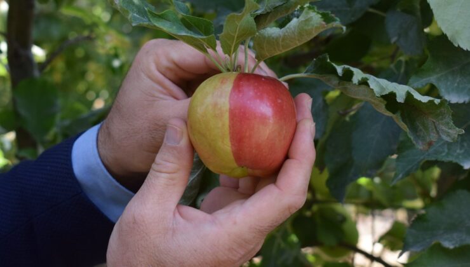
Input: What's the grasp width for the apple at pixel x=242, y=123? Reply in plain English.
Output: About 7.2 cm across.
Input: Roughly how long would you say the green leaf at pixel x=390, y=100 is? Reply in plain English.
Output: close to 10.8 cm
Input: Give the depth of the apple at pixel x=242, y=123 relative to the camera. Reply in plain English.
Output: Around 57.3 cm.
